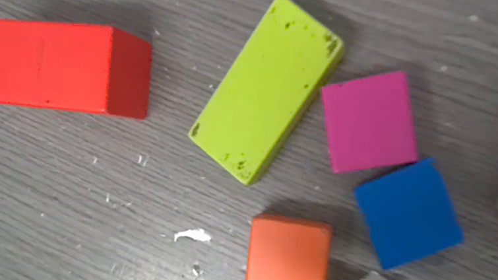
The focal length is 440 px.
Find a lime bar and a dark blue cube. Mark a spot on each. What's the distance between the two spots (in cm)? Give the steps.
Lime bar: at (292, 51), depth ≈ 15.9 cm
Dark blue cube: at (406, 205), depth ≈ 15.1 cm
Difference in the image plane ≈ 6.4 cm
Depth difference = 15.9 − 15.1 = 0.8 cm
Straight-line distance = √(difference in the image plane² + depth difference²) = √(6.4² + 0.8²) = 6.4 cm
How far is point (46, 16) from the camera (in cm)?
19.7
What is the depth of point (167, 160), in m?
0.187
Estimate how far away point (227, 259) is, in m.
0.183
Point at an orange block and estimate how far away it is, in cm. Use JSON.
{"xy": [287, 260], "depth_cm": 16.0}
